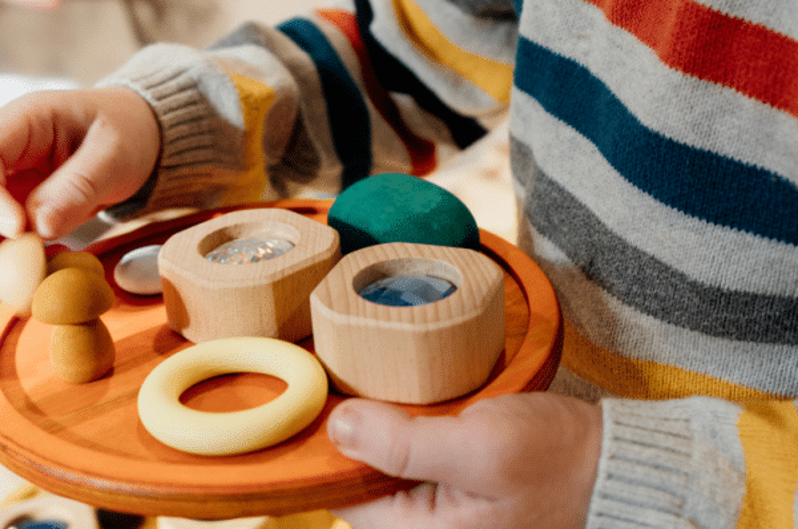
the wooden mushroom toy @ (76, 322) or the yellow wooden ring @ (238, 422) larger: yellow wooden ring
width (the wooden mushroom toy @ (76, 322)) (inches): 1.1
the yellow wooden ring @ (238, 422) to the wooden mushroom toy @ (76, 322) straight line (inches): 2.9
